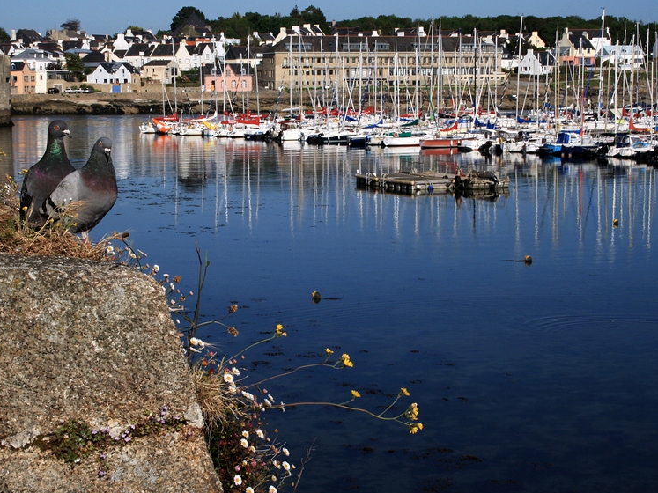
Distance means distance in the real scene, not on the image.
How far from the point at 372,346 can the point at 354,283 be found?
16.3ft

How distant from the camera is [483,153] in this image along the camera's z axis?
5985cm

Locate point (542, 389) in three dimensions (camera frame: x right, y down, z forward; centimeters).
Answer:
(273, 183, 1302)

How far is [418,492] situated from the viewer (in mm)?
9700

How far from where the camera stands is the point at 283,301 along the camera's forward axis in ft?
58.1

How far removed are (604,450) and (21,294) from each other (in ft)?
25.2

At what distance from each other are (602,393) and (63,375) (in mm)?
9108

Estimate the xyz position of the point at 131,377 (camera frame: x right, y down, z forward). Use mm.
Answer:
(-1083, 718, 5487)

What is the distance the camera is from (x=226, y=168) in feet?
158

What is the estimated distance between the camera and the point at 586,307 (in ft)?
59.1

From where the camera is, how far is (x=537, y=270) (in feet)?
71.8

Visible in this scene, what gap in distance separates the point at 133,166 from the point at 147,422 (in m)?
44.8

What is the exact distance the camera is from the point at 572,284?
20.3m

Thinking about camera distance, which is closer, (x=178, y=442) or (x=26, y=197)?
(x=178, y=442)

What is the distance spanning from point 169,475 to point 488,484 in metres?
5.17

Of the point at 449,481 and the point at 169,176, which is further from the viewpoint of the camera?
the point at 169,176

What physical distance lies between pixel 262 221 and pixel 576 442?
61.9ft

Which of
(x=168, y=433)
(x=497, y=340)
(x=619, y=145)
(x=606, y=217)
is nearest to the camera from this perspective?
(x=168, y=433)

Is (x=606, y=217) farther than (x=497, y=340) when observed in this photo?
Yes

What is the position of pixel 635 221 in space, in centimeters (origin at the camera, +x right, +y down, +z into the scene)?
(906, -75, 3007)

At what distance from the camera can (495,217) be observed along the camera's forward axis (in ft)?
102

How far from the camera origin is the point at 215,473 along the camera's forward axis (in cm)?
578

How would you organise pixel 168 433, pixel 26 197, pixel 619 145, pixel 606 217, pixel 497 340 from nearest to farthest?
pixel 168 433 < pixel 26 197 < pixel 497 340 < pixel 606 217 < pixel 619 145
